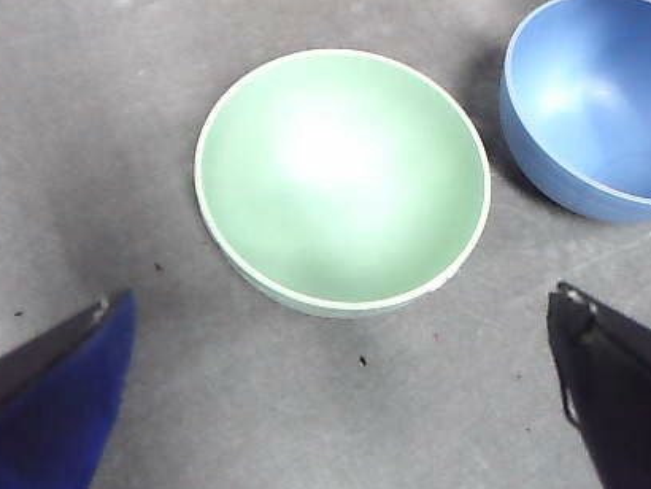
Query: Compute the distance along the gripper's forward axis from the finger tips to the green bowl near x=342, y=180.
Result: 0.288 metres
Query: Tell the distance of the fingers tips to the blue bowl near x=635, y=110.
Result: 0.392 metres
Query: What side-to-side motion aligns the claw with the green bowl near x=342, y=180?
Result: 0.001 metres left
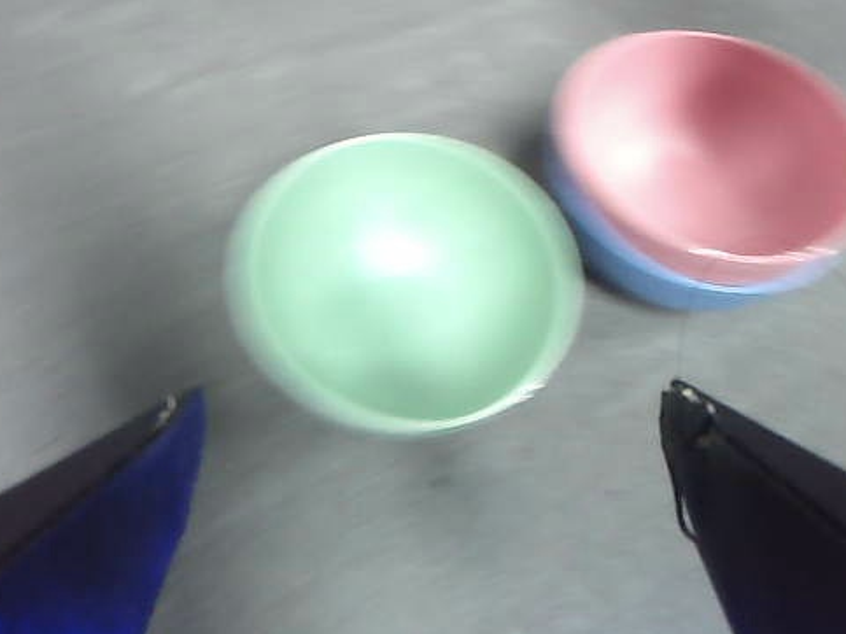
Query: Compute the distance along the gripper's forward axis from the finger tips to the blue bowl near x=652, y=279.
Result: 0.241 metres
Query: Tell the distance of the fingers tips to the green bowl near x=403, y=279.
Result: 0.292 metres
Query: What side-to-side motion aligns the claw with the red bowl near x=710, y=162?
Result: 0.162 metres right
